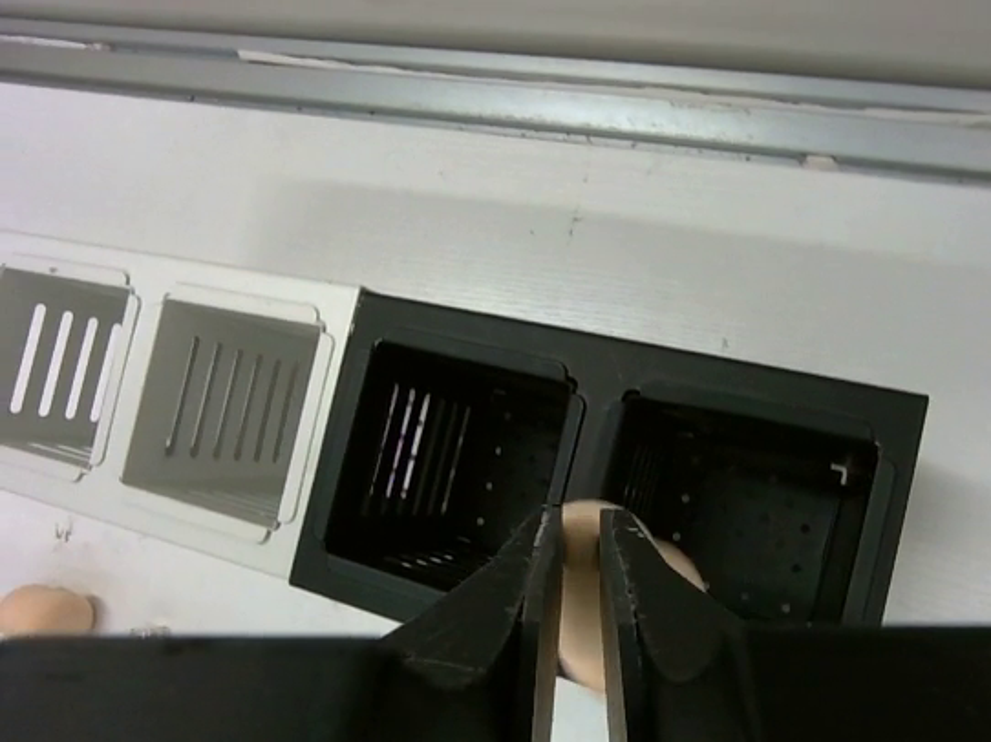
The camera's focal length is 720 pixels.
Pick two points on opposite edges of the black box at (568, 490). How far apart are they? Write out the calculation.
True size ~ 18.6 cm
Edge pixels: (323, 445), (895, 551)
Size in pixels = sqrt((895 - 323)**2 + (551 - 445)**2) = 582 px
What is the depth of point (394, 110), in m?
0.429
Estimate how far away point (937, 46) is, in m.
0.325
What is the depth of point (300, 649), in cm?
3.4
